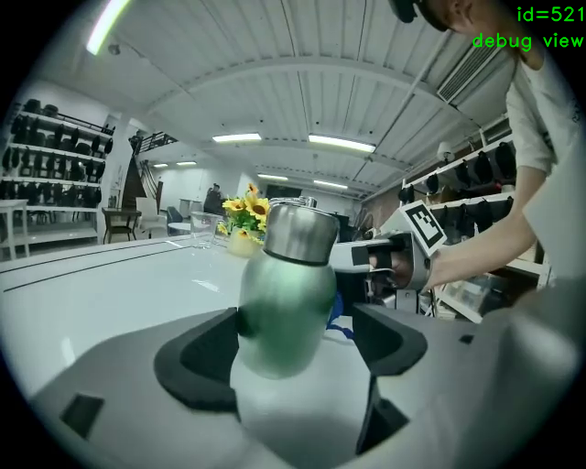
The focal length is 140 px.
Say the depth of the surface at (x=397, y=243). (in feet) 0.5
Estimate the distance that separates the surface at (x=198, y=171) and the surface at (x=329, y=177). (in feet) 16.2
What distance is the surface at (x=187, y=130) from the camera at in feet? 8.4
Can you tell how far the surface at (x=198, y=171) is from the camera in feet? 14.2
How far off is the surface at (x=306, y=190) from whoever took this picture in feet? 17.0
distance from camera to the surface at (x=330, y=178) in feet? 15.5
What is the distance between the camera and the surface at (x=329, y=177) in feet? 15.5
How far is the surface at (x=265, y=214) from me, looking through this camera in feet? 1.2
